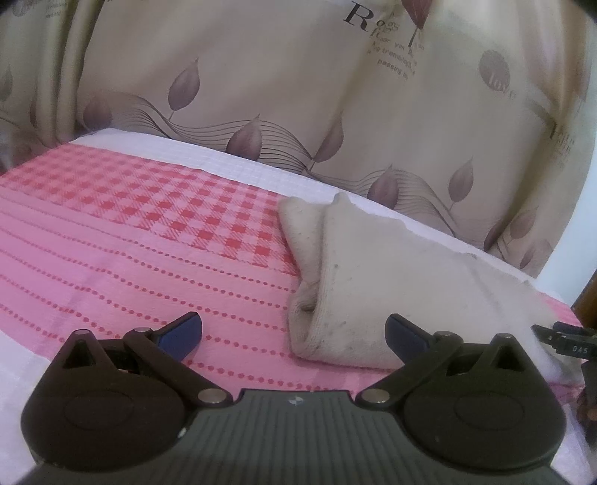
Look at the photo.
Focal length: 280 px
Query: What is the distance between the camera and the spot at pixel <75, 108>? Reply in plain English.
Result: Maybe 319 mm.
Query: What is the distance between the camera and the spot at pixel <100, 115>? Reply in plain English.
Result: Maybe 355 mm.
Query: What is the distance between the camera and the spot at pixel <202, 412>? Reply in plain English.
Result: Maybe 53 mm.
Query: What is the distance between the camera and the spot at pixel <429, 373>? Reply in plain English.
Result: Maybe 68 mm.
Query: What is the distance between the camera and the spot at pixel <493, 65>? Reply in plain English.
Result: Maybe 313 mm.
